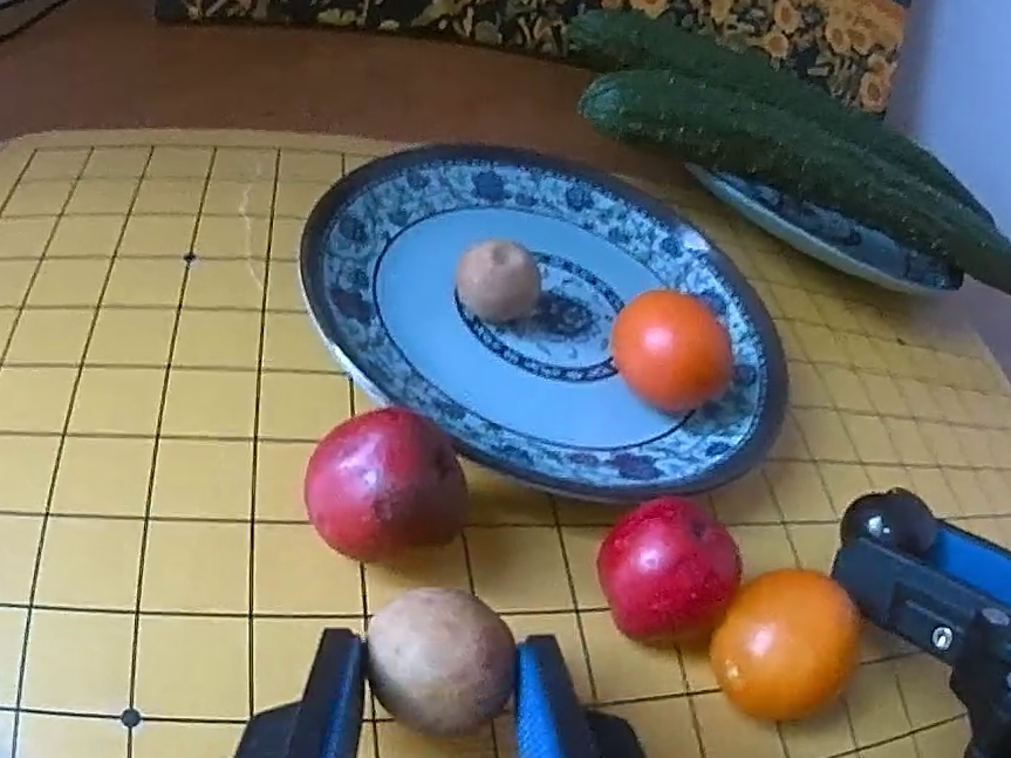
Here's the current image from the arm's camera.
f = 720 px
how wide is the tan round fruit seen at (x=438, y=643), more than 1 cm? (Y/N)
Y.
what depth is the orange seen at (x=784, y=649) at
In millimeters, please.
The depth is 129 mm.
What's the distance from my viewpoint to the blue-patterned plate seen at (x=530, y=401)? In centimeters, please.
I'd say 18.3 cm.
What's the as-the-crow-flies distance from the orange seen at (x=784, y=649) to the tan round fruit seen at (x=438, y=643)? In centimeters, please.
Around 7.3 cm.
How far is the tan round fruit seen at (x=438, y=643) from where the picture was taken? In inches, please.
Somewhere near 4.4 in.
